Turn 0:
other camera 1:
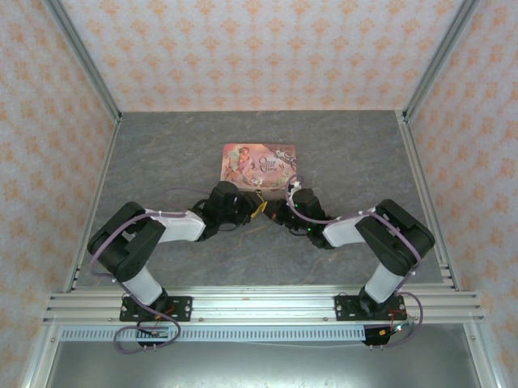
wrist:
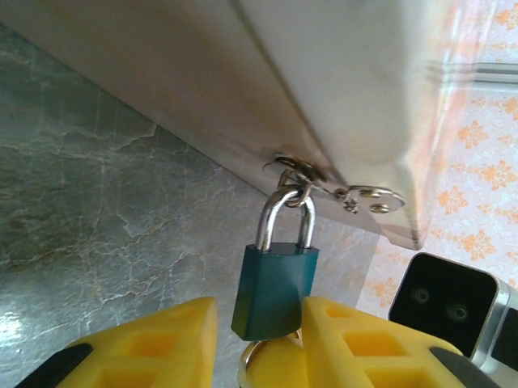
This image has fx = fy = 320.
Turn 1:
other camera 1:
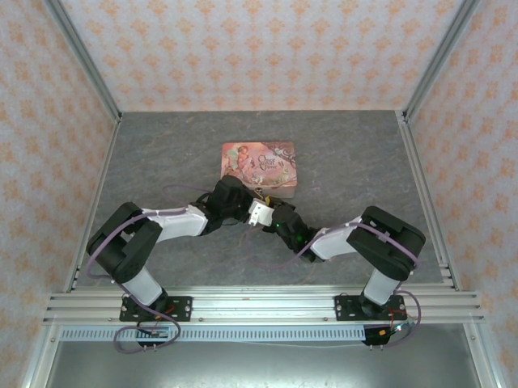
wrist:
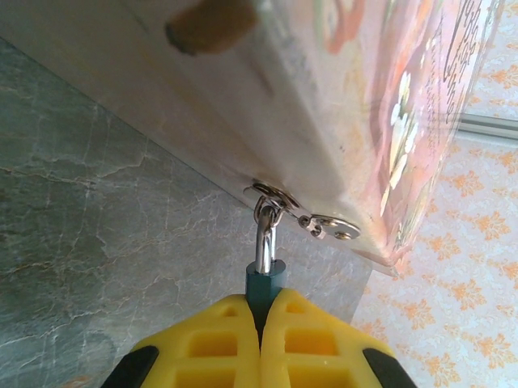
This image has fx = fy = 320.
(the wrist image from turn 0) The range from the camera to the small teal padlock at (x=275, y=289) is 86 mm.
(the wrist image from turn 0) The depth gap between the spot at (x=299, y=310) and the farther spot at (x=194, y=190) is 45 mm.
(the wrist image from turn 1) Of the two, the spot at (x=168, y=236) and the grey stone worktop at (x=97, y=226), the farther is the spot at (x=168, y=236).
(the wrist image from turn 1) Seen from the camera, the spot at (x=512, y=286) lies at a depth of 562 mm.
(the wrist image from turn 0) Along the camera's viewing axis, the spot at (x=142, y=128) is 107 mm out.
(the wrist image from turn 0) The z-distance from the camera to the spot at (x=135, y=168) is 109 mm.
